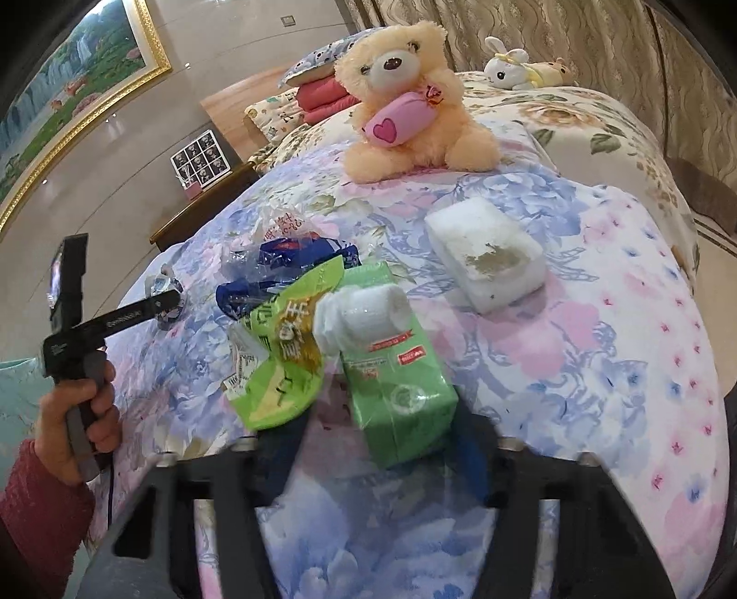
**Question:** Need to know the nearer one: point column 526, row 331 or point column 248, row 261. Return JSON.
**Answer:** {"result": "point column 526, row 331"}

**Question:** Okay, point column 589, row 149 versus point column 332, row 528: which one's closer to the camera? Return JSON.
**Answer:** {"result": "point column 332, row 528"}

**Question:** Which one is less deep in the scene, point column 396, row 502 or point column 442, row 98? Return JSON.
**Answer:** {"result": "point column 396, row 502"}

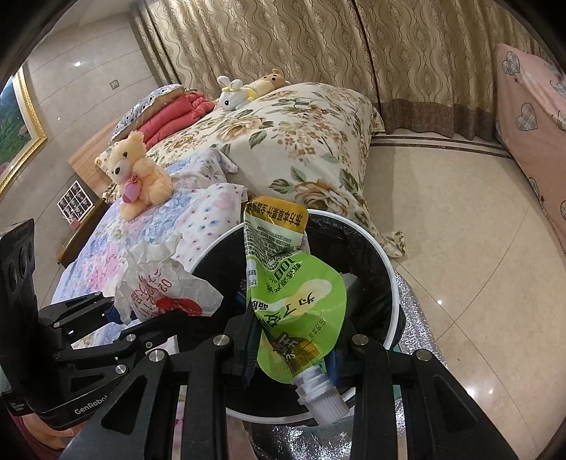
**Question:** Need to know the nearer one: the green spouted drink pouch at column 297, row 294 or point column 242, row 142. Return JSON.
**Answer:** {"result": "green spouted drink pouch at column 297, row 294"}

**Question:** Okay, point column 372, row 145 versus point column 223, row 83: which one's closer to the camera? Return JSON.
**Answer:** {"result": "point column 223, row 83"}

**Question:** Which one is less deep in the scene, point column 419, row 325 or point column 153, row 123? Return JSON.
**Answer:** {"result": "point column 419, row 325"}

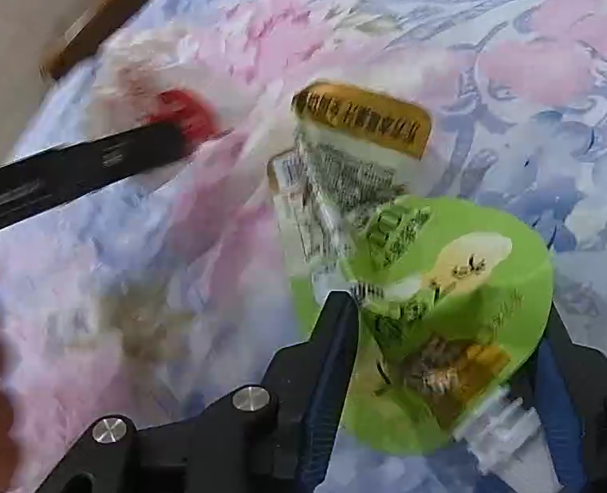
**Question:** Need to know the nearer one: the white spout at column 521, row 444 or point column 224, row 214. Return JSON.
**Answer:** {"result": "white spout at column 521, row 444"}

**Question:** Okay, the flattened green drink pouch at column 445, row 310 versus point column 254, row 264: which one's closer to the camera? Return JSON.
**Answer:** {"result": "flattened green drink pouch at column 445, row 310"}

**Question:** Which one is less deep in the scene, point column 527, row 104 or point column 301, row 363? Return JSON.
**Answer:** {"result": "point column 301, row 363"}

